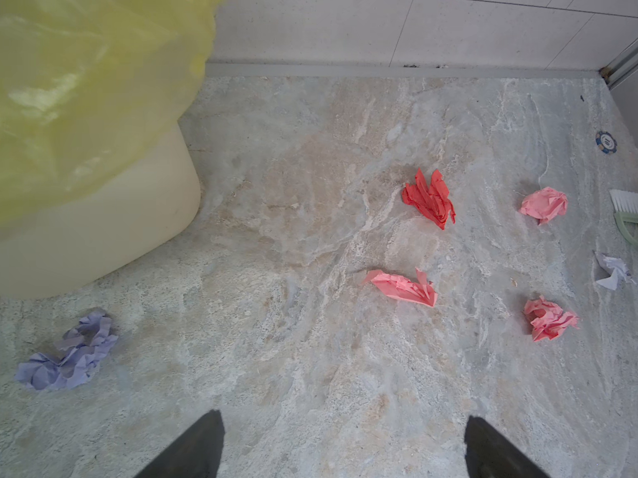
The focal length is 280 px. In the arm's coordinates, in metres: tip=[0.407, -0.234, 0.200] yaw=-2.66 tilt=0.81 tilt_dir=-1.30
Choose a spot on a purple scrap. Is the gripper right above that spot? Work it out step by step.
Purple scrap: pixel (46, 371)
Spot straight below the gripper: (297, 388)
Offset right in the image: about -0.200 m
Offset up in the image: about 0.017 m
Image right, in the arm's axes = (cos(yaw), sin(yaw)) = (cos(-2.66), sin(-2.66)) = (-0.886, -0.463)
Image up, in the arm's axes = (-sin(yaw), cos(yaw)) = (0.463, -0.886)
Move = offset right * image right + offset up * image up = -0.200 * (-0.886, -0.463) + 0.017 * (0.463, -0.886) = (0.185, 0.078) m
Goal = tip + move = (0.407, -0.234) + (0.185, 0.078) = (0.592, -0.156) m
Length of the move = sqrt(0.185^2 + 0.078^2) = 0.201 m
Lined up (within 0.02 m)? 0.201 >= 0.02, so no
